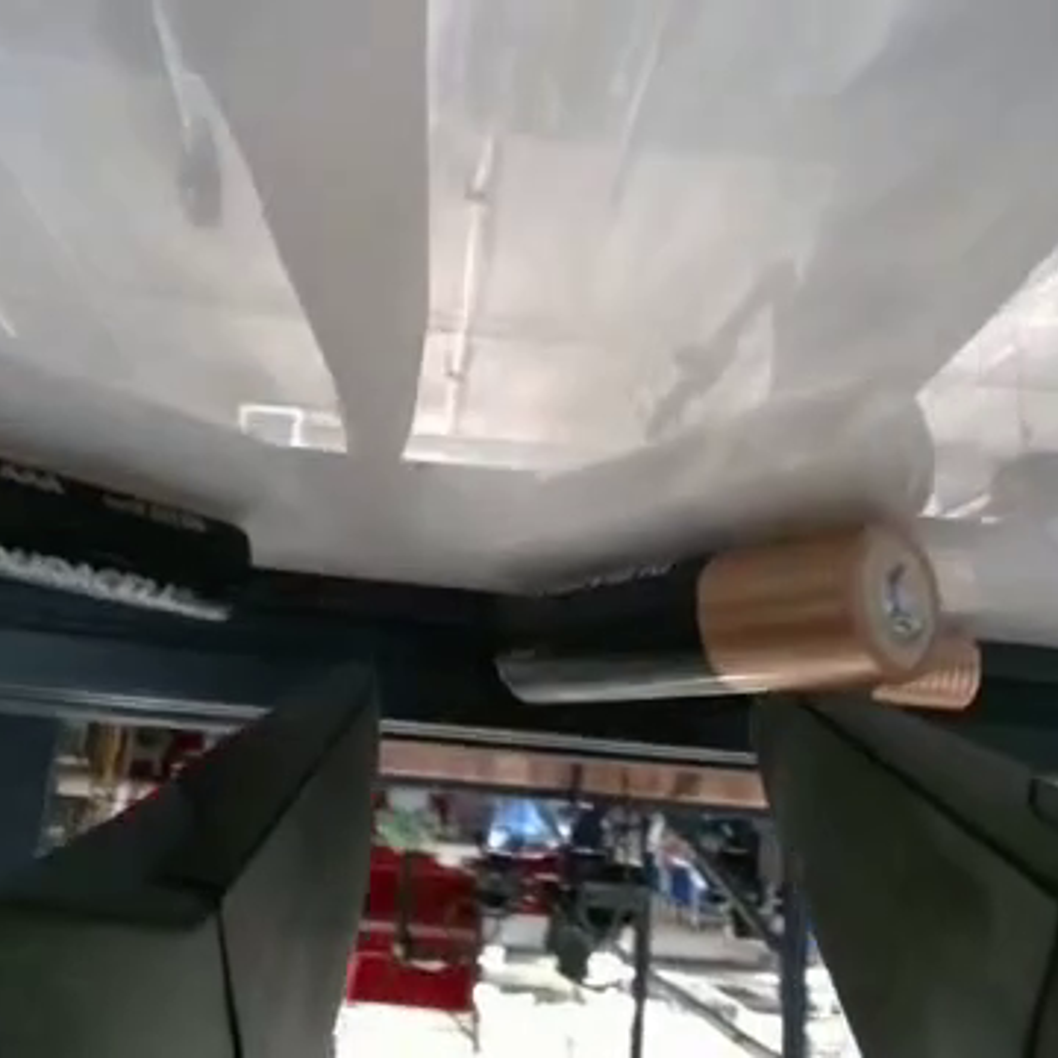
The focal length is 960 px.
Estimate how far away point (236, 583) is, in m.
0.101
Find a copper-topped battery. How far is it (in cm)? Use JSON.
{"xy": [800, 615], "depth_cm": 8.1}
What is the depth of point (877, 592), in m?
0.079
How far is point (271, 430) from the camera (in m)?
0.075
